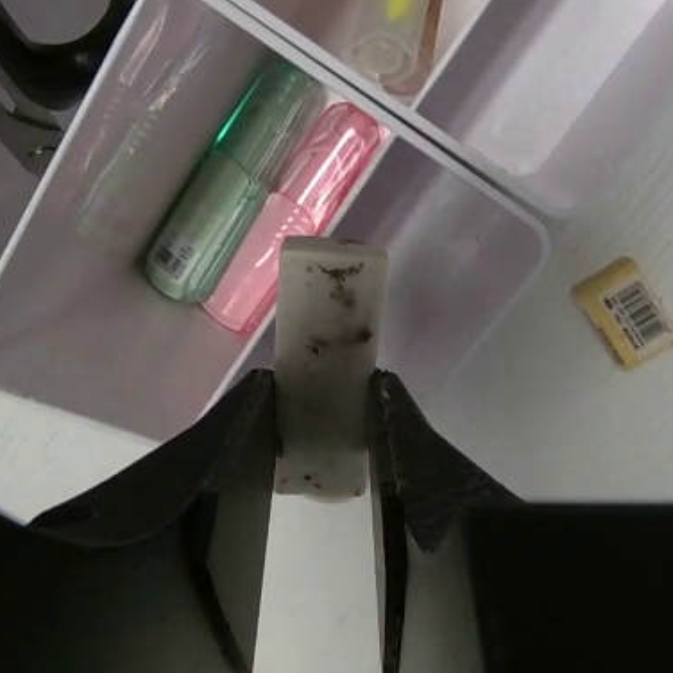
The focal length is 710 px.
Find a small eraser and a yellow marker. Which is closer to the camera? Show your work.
Small eraser: pixel (618, 301), depth ≈ 23.2 cm
Yellow marker: pixel (387, 47), depth ≈ 14.0 cm
Comparison: 14.0 < 23.2
Answer: yellow marker
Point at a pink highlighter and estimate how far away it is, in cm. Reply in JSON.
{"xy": [319, 176], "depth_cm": 22.7}
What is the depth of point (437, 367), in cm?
25.1
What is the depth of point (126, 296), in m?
0.219
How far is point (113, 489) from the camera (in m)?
0.084
